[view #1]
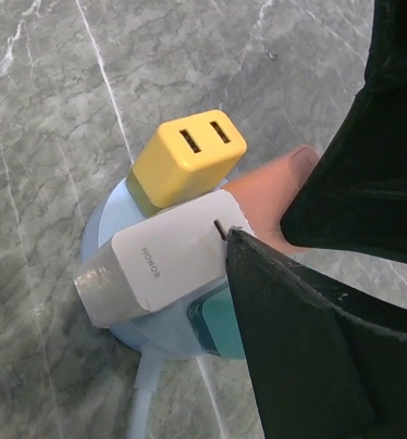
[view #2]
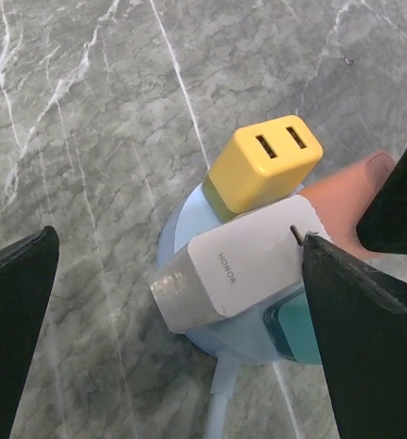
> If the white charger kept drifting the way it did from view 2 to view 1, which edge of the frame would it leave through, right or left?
Left
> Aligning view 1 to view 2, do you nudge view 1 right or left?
Right
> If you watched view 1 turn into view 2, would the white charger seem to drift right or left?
Right
